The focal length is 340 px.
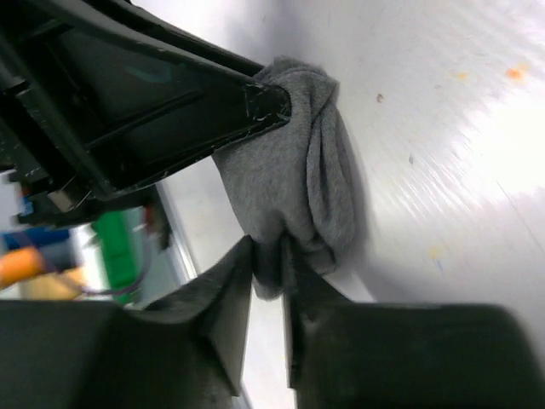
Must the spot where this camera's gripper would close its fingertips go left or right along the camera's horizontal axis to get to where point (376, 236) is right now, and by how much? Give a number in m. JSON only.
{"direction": "right", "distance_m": 0.043}

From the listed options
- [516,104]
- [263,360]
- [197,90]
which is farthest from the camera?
[263,360]

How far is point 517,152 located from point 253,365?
0.832 feet

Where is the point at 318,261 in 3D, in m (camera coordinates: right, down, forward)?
(0.017, 0.026, 0.147)

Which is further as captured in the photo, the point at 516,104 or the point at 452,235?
the point at 452,235

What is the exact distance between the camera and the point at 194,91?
130 millimetres

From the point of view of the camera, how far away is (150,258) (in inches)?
24.72

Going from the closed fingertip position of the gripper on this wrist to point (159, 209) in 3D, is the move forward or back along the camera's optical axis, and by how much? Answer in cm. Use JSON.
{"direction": "forward", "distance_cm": 28.3}

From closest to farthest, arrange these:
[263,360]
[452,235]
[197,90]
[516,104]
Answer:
1. [516,104]
2. [452,235]
3. [197,90]
4. [263,360]

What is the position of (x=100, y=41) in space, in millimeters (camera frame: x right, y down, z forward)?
(-64, -58, 119)

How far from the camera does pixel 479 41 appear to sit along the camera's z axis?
0.284 feet

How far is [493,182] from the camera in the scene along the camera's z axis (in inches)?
3.55

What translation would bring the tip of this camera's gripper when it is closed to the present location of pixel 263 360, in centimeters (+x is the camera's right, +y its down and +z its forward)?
(-0.7, 10.0, 10.3)

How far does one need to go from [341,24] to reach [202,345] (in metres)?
0.119

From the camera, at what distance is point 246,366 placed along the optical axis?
28.8 centimetres

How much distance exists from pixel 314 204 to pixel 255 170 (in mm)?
29

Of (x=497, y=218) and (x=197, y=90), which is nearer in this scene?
(x=497, y=218)

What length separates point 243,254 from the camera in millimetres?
128

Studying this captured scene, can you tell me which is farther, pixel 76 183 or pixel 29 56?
pixel 76 183

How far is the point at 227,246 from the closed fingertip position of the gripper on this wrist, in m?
0.132

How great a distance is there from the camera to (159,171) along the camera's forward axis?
0.142 metres

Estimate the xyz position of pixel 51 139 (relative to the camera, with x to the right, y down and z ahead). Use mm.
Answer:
(-85, -24, 124)

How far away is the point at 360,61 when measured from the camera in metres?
0.121

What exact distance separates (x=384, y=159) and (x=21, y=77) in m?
0.129

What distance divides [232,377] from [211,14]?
8.37 inches

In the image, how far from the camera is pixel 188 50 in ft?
0.463

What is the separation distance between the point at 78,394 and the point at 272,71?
0.442ft
